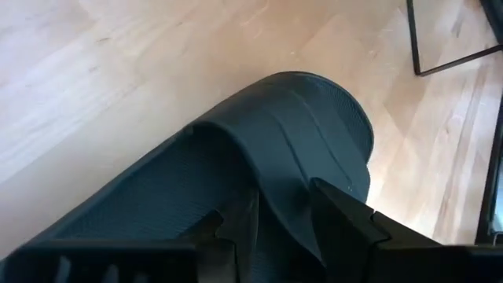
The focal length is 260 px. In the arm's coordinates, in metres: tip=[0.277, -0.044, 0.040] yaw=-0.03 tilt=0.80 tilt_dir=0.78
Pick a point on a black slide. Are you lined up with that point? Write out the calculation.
Black slide: pixel (285, 134)
Going straight down, the gripper lands at: (269, 188)
Offset right in the picture ≈ 0.009 m
Offset up in the picture ≈ 0.025 m
Picture right, in the arm's axes = (cos(yaw), sin(yaw)) = (cos(-0.03), sin(-0.03)) = (1.000, -0.030)
Picture up, in the arm's axes = (-sin(yaw), cos(yaw)) = (0.030, 1.000)
Move = offset right × picture right + offset up × picture up = 0.009 × (1.000, -0.030) + 0.025 × (0.030, 1.000) = (0.010, 0.025) m
Target = tip + move = (0.277, -0.044) + (0.010, 0.025) = (0.287, -0.019) m
Length of the move = √(0.010² + 0.025²) = 0.027 m
Lined up (within 0.02 m)? 0.027 ≥ 0.02, so no
